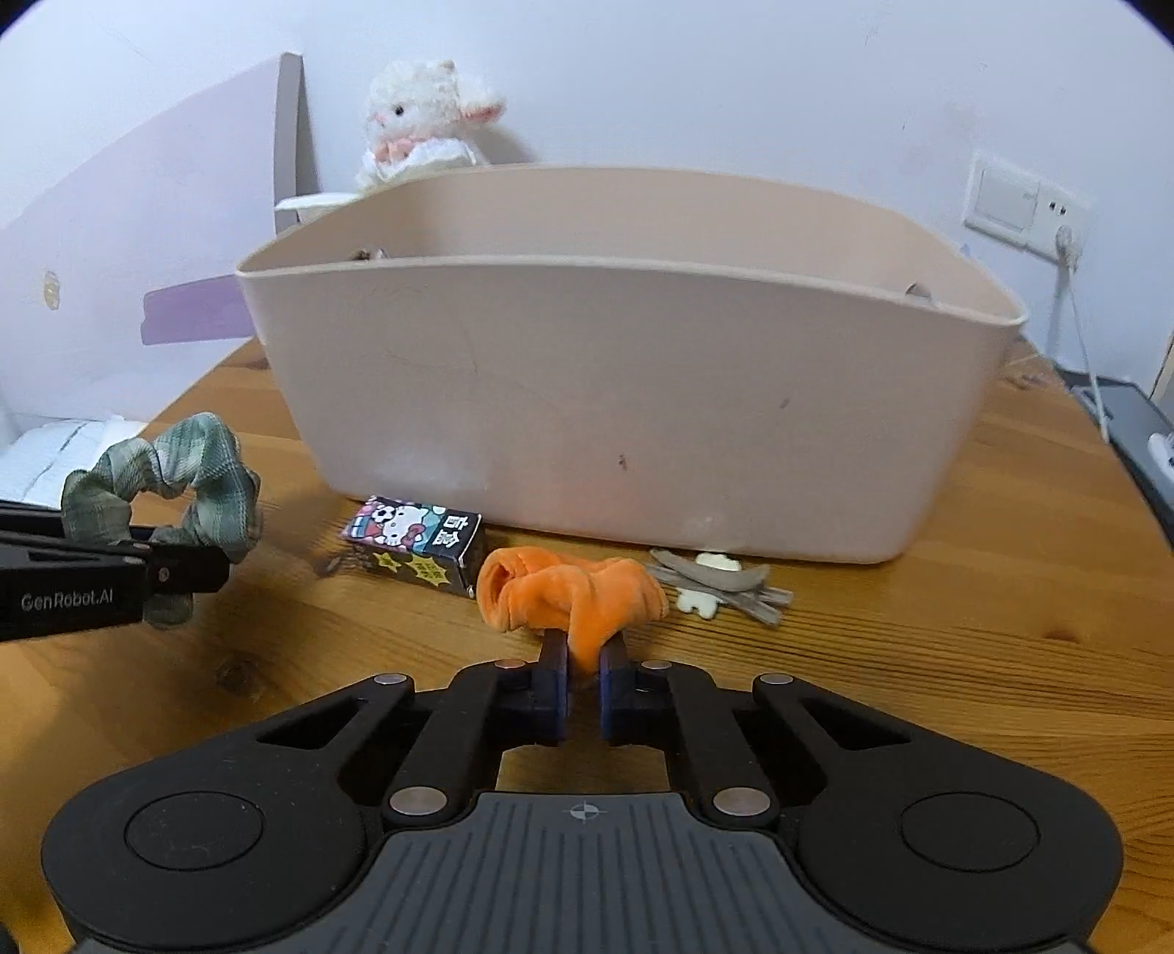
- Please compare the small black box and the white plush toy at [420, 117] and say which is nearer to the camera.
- That's the small black box.
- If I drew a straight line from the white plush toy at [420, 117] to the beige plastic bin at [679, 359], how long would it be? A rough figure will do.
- Best guess: 0.47 metres.
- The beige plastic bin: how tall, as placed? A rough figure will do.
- I'd say 0.12 metres.
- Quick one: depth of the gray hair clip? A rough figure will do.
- Close to 0.19 metres.
